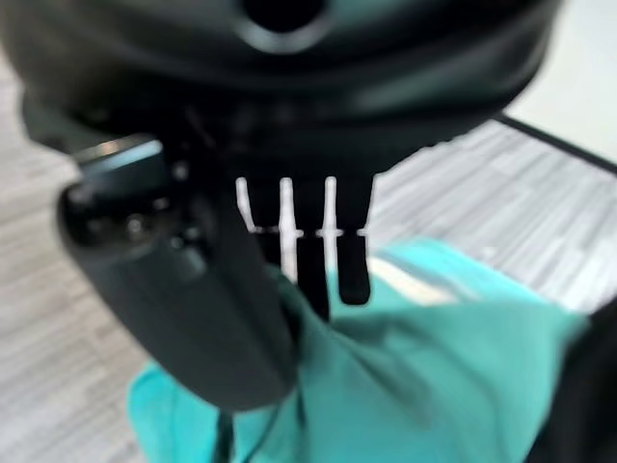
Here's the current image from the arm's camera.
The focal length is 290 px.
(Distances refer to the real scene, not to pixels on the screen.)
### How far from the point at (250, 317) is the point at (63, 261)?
I'd say 93.4 centimetres.

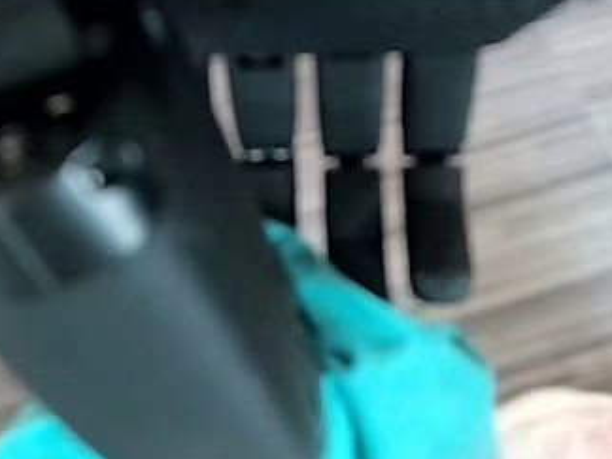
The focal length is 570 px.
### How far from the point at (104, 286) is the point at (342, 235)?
I'd say 8.5 centimetres.

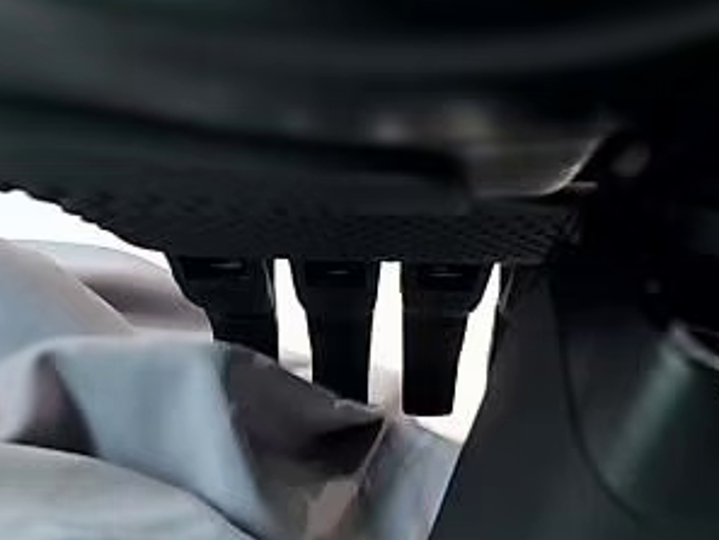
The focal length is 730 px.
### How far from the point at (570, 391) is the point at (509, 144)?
I'd say 2.2 centimetres.

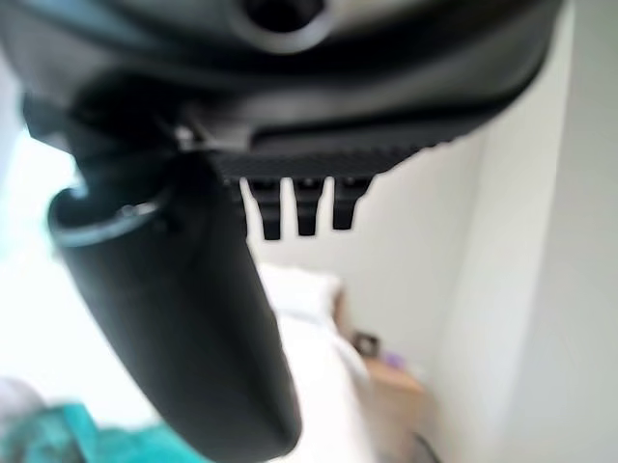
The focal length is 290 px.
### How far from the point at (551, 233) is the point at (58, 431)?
I'd say 115.0 centimetres.

